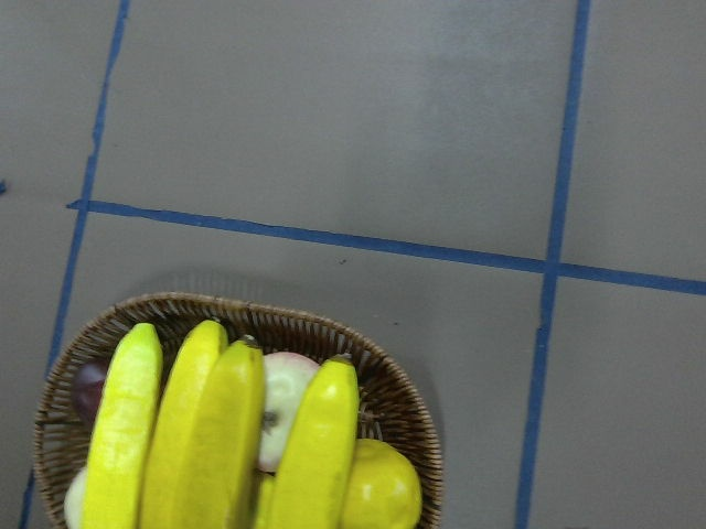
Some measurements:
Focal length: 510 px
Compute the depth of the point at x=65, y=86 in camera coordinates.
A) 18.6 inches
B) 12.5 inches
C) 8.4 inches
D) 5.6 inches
A
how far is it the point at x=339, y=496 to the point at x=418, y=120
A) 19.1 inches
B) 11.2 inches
B
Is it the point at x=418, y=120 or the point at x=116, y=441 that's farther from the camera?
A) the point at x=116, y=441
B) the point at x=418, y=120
B
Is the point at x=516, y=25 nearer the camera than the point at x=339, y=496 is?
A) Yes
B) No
B
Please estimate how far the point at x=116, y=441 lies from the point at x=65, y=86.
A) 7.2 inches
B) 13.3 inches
B
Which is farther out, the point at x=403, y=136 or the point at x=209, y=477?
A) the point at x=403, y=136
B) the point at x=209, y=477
A
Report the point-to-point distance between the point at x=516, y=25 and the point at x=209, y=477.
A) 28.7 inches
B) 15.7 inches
B
